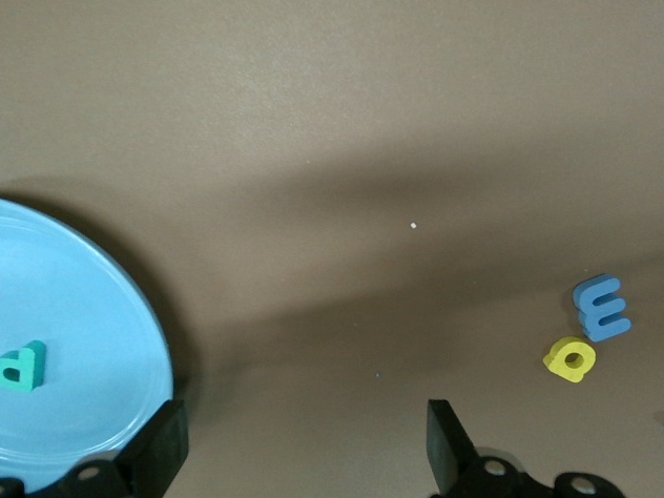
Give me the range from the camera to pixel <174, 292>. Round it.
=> Approx. 0.23 m
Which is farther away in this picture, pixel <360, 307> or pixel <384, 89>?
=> Pixel <360, 307>
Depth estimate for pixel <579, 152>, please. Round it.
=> Approx. 0.21 m
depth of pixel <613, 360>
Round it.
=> Approx. 0.24 m
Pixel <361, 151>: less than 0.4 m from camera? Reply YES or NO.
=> YES
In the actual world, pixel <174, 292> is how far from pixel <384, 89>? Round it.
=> Approx. 0.16 m
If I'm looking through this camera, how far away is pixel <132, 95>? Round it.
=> Approx. 0.21 m
